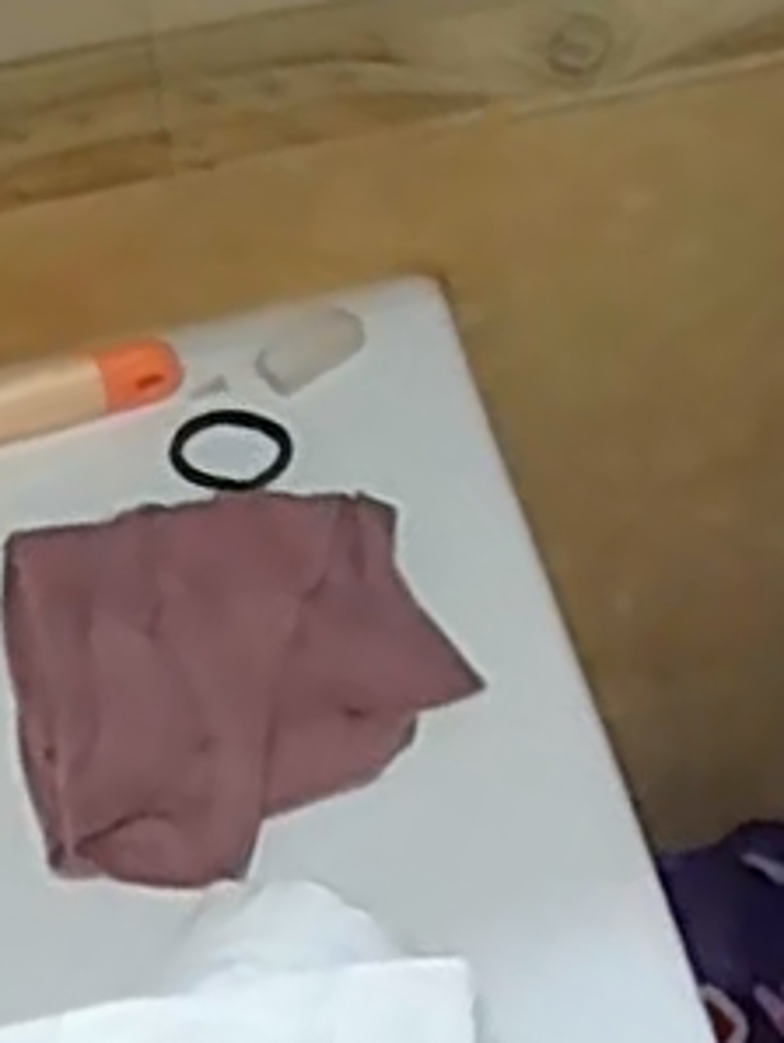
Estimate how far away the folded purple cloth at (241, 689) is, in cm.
67.5
